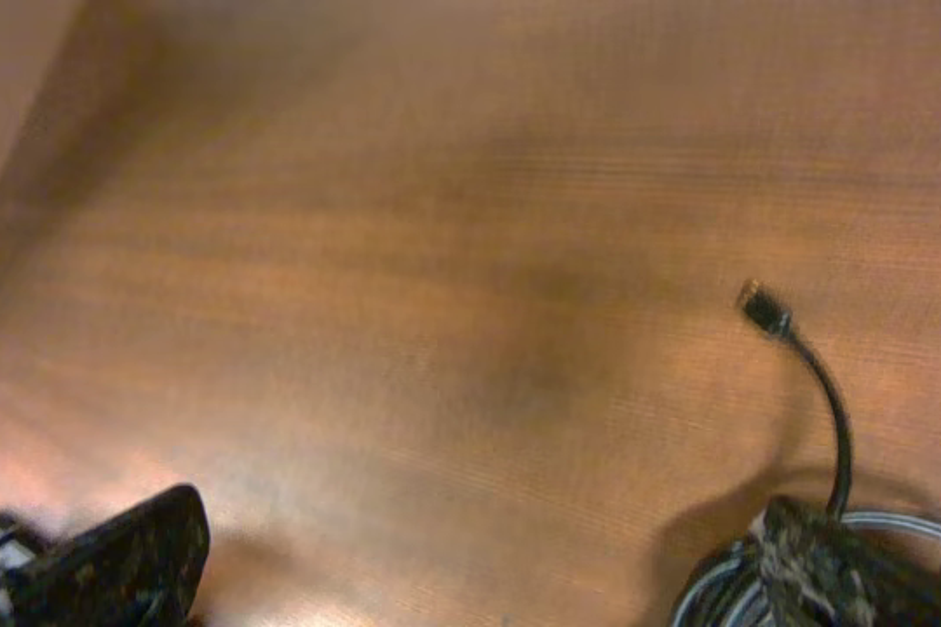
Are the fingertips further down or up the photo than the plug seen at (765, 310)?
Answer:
Down
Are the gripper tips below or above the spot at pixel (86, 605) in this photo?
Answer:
Above
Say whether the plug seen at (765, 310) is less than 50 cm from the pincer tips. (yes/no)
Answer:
Yes
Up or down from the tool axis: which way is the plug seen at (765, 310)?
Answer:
Down
